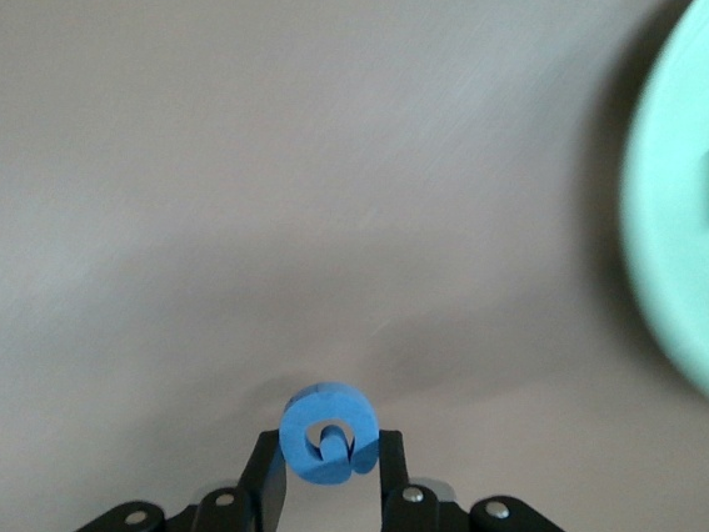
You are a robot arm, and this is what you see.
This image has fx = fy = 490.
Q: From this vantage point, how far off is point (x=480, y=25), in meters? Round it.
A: 0.19
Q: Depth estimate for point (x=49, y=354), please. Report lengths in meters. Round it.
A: 0.20
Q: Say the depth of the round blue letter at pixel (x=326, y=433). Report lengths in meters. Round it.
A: 0.14
